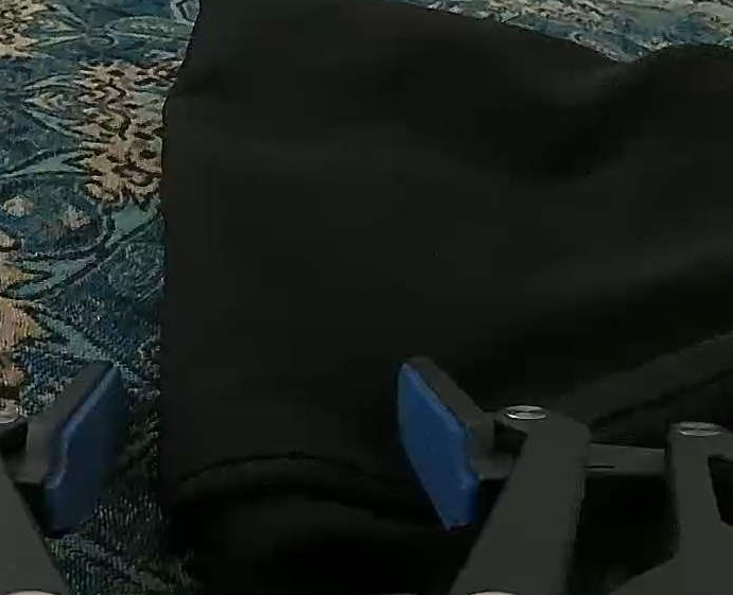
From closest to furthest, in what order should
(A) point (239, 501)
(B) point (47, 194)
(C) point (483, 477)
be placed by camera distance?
(C) point (483, 477) → (A) point (239, 501) → (B) point (47, 194)

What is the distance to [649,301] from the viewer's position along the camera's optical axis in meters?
0.187

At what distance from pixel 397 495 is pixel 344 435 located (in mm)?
17

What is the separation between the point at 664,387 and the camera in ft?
0.549

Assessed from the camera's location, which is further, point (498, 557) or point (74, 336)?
point (74, 336)

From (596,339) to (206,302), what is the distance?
3.52 inches

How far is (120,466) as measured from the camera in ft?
0.471

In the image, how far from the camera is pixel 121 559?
13.0cm

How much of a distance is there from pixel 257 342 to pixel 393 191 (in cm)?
6.7

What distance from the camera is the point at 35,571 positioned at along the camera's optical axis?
6.6 cm

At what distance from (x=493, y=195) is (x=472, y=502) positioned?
0.438 ft

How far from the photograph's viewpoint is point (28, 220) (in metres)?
0.209

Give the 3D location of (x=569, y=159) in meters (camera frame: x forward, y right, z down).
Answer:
(0.236, 0.063, -0.041)

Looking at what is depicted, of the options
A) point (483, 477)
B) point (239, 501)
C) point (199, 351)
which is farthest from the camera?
point (199, 351)

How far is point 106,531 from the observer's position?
0.133 metres

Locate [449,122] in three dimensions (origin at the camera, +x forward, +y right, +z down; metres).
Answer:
(0.239, 0.026, -0.053)

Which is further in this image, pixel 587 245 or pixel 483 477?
pixel 587 245

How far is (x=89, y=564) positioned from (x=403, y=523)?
0.055 metres

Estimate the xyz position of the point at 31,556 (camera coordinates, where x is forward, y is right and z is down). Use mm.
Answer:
(68, -31, 25)

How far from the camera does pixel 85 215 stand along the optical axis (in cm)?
21.7

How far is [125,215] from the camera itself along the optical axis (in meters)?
0.221

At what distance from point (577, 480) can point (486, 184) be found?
0.478ft
